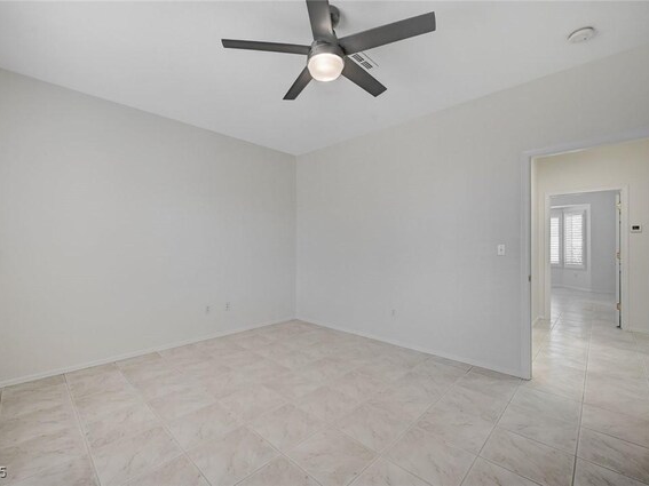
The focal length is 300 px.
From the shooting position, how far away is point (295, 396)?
2473 millimetres

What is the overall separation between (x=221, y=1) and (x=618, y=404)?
4144 millimetres

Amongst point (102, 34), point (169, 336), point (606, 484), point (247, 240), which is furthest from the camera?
point (247, 240)

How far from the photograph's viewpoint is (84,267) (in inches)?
115

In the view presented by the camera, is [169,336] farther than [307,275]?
No

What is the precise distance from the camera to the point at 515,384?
279cm

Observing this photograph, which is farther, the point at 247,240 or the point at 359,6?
the point at 247,240

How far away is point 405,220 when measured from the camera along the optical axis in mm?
3791

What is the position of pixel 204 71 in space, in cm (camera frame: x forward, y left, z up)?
(262, 109, 155)

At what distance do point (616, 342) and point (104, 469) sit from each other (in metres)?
5.42

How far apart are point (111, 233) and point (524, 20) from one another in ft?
13.4

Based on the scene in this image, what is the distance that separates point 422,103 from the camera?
3310 millimetres

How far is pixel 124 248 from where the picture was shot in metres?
3.20

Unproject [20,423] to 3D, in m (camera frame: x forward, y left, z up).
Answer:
(1.99, 2.17, -1.29)

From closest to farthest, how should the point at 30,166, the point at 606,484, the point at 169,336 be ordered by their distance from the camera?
the point at 606,484 → the point at 30,166 → the point at 169,336

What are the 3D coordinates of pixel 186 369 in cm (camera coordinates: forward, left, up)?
(294, 141, -129)

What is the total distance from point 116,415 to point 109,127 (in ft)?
9.29

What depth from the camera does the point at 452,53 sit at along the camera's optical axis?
247cm

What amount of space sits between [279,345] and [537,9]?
12.5ft

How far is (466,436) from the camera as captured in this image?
6.61 feet

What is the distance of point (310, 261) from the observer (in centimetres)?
492

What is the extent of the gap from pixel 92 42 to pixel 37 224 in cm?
172

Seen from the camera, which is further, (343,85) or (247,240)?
(247,240)
